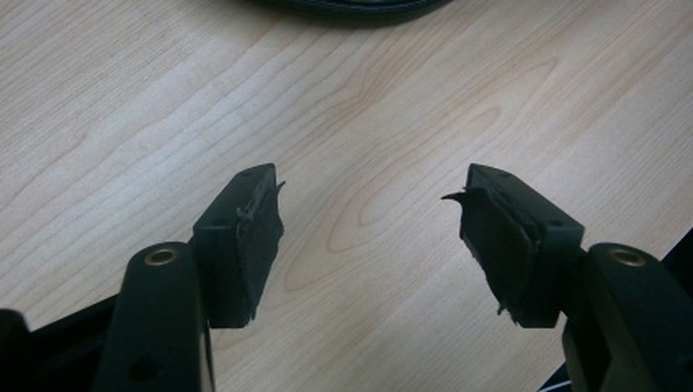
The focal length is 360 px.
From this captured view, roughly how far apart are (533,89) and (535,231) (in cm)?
16.4

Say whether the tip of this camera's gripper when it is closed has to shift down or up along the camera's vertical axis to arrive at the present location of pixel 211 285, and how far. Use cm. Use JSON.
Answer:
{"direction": "down", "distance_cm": 2.4}

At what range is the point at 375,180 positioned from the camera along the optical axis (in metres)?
0.193

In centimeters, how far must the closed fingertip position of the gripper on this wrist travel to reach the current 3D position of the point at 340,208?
8.3

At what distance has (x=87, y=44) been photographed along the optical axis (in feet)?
0.622

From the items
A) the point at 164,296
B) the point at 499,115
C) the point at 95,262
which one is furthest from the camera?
the point at 499,115

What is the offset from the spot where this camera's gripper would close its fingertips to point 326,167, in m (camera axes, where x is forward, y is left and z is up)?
(0.084, 0.016, 0.011)

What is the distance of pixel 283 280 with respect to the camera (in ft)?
0.603

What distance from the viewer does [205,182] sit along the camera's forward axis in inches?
7.35

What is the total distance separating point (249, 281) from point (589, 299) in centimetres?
7.1

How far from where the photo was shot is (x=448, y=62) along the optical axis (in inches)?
8.03

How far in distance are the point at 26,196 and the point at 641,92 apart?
0.348 metres

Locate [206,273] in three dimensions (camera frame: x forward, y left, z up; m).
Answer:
(0.077, 0.030, -0.017)

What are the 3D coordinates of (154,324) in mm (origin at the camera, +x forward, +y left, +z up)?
(57, 31, -21)

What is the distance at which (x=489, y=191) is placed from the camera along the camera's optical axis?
95 mm

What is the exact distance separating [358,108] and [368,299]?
10.4 centimetres

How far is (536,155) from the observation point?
0.203 meters

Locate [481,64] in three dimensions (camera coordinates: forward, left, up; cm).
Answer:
(20.6, -7.8, 7.7)

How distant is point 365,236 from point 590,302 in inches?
5.01

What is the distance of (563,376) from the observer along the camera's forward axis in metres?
0.195

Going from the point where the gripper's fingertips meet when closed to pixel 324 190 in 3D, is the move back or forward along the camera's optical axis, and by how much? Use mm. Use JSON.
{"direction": "forward", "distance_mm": 83}

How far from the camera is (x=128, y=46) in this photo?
19.1 cm

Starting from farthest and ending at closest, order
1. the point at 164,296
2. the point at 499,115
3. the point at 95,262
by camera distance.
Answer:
1. the point at 499,115
2. the point at 95,262
3. the point at 164,296

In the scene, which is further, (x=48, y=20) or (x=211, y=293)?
(x=48, y=20)

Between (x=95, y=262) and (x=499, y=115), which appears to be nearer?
(x=95, y=262)

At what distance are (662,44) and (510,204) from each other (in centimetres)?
22.5
